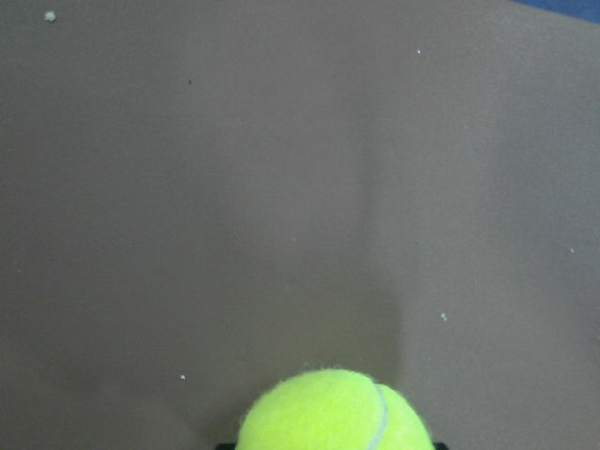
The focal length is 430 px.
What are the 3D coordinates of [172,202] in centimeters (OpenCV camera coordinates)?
(-4.9, -0.9, 16.8)

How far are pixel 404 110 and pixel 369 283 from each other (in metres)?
0.07

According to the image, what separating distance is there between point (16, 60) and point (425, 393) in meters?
0.20

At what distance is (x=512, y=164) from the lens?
0.17 m

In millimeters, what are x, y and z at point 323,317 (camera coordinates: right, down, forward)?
(9, 35, 169)

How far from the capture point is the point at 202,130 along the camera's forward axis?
0.17 metres

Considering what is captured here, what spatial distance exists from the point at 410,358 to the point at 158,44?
0.513 ft

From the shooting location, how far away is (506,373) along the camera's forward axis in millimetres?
172

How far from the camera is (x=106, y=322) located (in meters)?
0.17

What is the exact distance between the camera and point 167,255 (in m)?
0.17

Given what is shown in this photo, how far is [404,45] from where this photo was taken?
0.561 feet

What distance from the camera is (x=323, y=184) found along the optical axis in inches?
6.68

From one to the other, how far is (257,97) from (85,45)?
0.07m

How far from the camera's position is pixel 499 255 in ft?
0.56

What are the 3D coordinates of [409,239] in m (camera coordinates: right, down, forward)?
(0.043, 0.005, 0.171)

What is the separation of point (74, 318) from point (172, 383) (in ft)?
0.15

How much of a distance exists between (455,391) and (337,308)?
5.7 cm

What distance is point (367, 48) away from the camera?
0.559 ft
